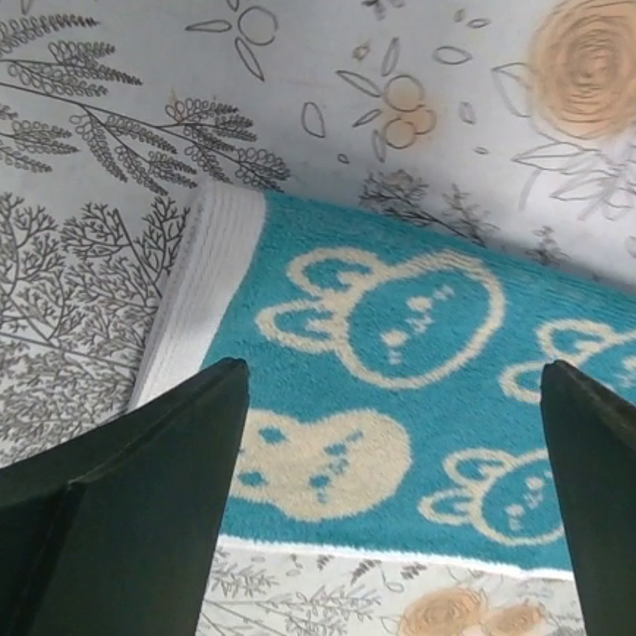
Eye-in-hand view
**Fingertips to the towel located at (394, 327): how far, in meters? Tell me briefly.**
The towel located at (394, 327) sits 0.032 meters from the gripper's fingertips.

